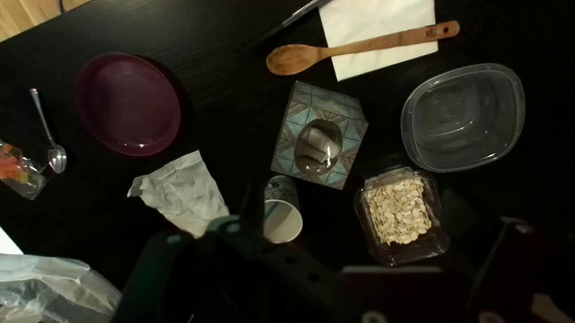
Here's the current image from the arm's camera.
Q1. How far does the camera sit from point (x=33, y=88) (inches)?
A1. The depth is 23.6 inches.

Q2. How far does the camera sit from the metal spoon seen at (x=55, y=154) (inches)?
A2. The depth is 25.1 inches.

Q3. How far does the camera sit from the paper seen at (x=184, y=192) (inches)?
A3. The depth is 26.0 inches.

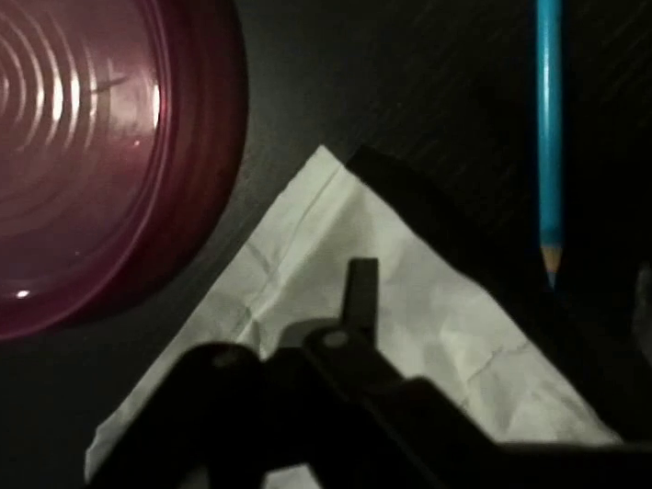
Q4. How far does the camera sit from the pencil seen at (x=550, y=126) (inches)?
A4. The depth is 8.0 inches.

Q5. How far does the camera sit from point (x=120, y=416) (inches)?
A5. The depth is 9.4 inches.

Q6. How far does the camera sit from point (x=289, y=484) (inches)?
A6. The depth is 10.1 inches.

